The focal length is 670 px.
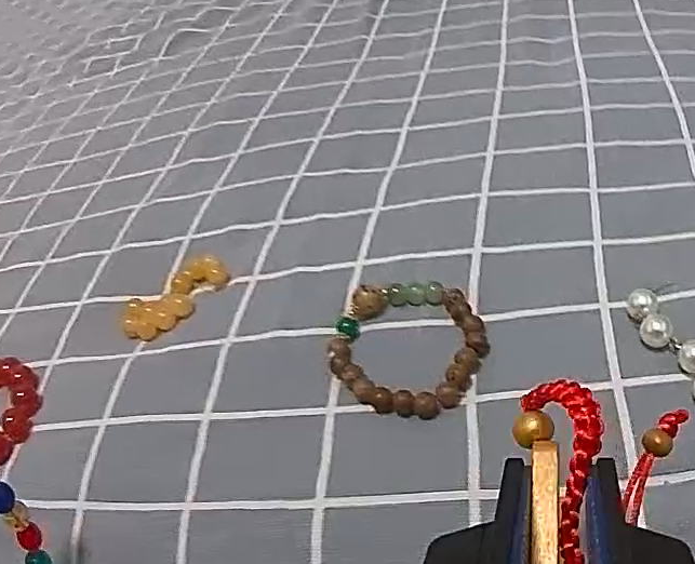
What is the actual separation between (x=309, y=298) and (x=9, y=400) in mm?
156

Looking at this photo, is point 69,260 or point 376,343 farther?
point 69,260

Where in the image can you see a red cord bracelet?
[584,447]

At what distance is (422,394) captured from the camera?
8.72 inches

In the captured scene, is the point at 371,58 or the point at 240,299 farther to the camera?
the point at 371,58

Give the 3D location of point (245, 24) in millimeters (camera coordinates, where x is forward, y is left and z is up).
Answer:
(560, 102, 224)

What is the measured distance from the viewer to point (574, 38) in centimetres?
41.0

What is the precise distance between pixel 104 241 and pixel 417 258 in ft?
0.613

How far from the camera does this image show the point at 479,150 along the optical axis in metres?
0.329

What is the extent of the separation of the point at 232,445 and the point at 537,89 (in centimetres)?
26.2

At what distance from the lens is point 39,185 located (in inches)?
17.26

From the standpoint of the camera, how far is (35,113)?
551 millimetres

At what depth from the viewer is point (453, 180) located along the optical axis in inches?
12.37

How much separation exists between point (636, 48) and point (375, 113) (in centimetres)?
17.5

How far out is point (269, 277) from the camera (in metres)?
0.296

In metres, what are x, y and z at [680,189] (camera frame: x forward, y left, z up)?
(0.270, -0.147, 0.044)

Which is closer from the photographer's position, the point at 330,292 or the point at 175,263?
the point at 330,292

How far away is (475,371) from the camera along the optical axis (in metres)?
0.228
